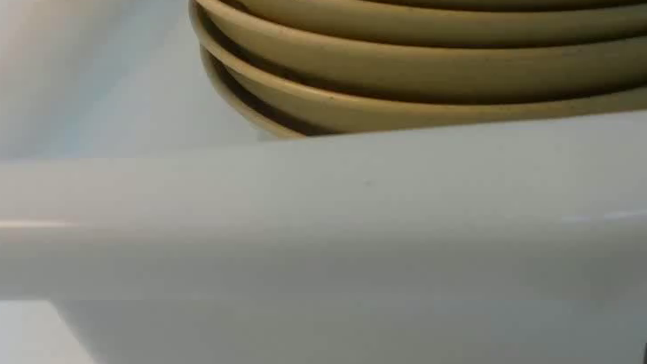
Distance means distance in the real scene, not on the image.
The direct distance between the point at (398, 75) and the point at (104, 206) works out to 8.7 centimeters.
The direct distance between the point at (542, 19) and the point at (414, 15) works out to 2.9 centimeters.
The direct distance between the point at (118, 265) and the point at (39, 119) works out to 9.5 centimeters.
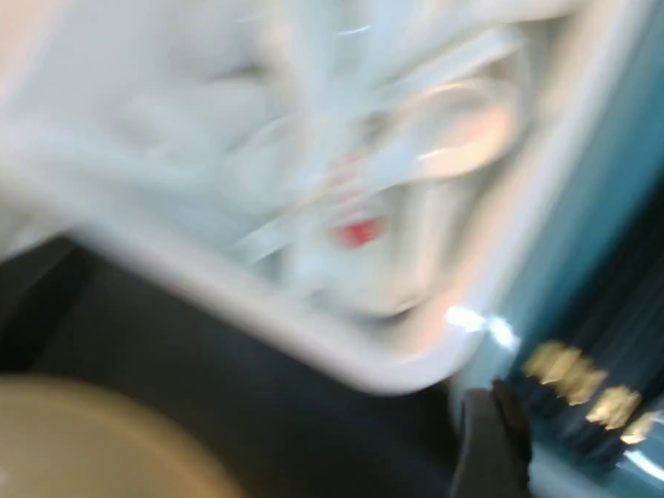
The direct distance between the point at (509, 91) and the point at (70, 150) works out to 20.6 centimeters.
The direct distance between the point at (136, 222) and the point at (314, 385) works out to 12.7 centimeters.
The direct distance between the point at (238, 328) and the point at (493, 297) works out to 15.3 centimeters.
